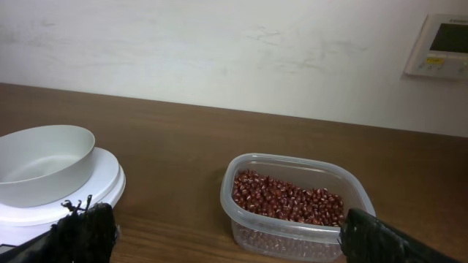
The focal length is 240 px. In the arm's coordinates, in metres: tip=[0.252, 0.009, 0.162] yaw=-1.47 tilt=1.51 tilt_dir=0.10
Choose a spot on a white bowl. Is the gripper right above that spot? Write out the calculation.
White bowl: at (46, 167)
Going straight down, the gripper lands: below the image
Gap right in the image ≈ -0.242 m
Gap up in the image ≈ 0.185 m
Image right, in the arm's axes = (cos(yaw), sin(yaw)) = (cos(-1.47), sin(-1.47)) = (0.101, -0.995)
Image up, in the arm's axes = (-sin(yaw), cos(yaw)) = (0.995, 0.101)
Move = gap right × image right + gap up × image up = -0.242 × (0.101, -0.995) + 0.185 × (0.995, 0.101) = (0.160, 0.259) m
New position = tip + move = (0.252, 0.009) + (0.160, 0.259) = (0.412, 0.268) m
Length of the move = √(0.160² + 0.259²) = 0.304 m
Lined up (within 0.02 m)? 0.304 ≥ 0.02, so no
